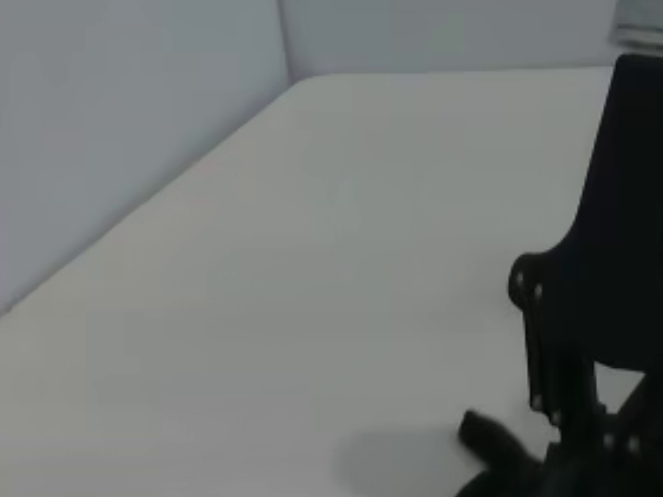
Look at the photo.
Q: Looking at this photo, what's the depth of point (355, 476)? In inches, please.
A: about 21.3 in
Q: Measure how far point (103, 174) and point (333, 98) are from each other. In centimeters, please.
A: about 22.6 cm
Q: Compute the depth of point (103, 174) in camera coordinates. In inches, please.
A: about 31.6 in
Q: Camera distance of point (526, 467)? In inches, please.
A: about 18.3 in
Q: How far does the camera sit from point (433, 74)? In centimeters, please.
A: about 99.2 cm
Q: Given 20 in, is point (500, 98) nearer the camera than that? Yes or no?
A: no
